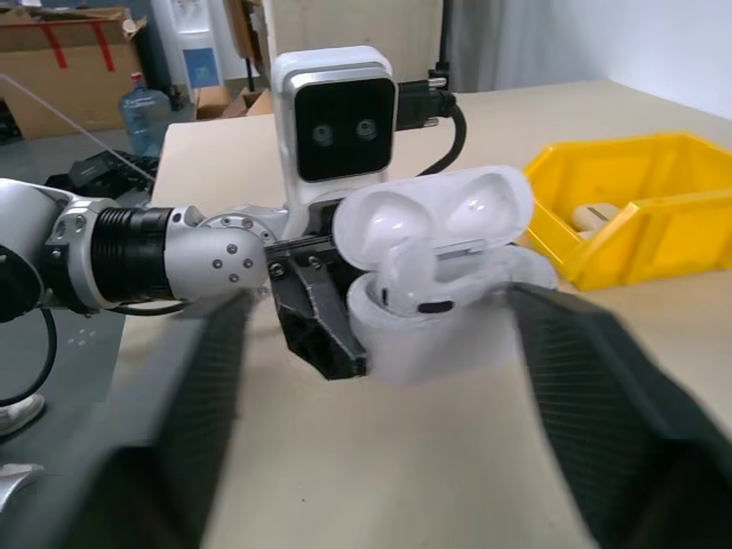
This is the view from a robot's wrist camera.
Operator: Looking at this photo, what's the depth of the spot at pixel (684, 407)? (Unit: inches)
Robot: 2.4 in
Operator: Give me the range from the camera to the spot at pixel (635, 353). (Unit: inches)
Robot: 2.7 in
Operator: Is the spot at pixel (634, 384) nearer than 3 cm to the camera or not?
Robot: No
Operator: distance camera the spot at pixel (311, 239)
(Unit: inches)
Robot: 7.5 in
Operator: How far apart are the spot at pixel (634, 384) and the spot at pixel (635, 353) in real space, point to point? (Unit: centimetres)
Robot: 0.7 cm
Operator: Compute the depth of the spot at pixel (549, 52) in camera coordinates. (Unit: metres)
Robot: 1.000 m
